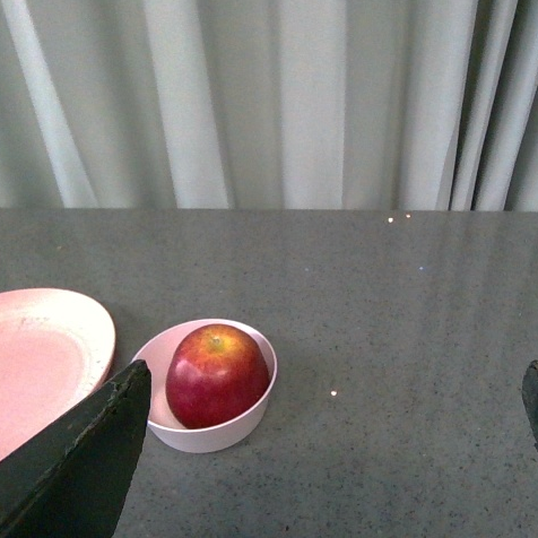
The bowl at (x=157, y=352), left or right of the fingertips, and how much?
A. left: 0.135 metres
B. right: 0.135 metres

A.

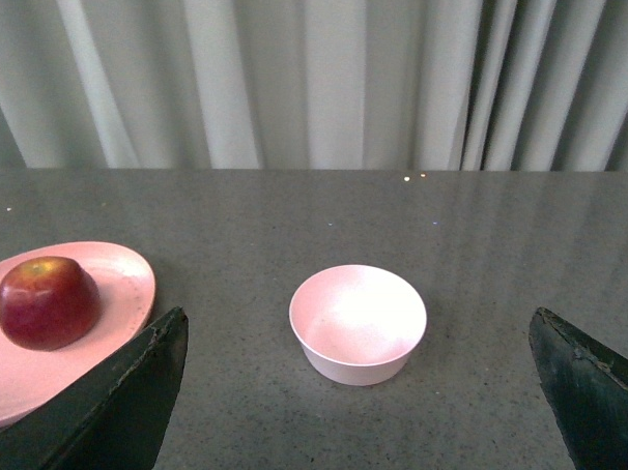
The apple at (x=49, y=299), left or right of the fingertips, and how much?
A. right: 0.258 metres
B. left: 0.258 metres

B.

